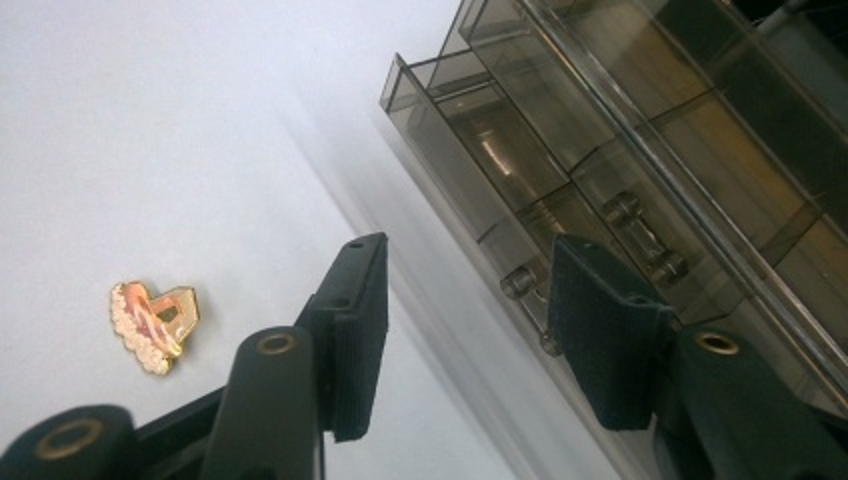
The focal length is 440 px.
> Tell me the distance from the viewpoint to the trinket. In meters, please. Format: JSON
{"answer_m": 0.159}
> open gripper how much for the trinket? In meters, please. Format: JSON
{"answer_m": 0.028}
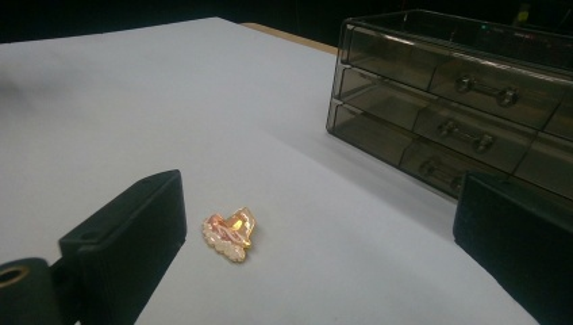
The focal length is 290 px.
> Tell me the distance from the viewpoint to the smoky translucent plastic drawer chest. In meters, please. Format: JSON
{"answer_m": 0.196}
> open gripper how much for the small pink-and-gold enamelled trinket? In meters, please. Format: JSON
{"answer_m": 0.029}
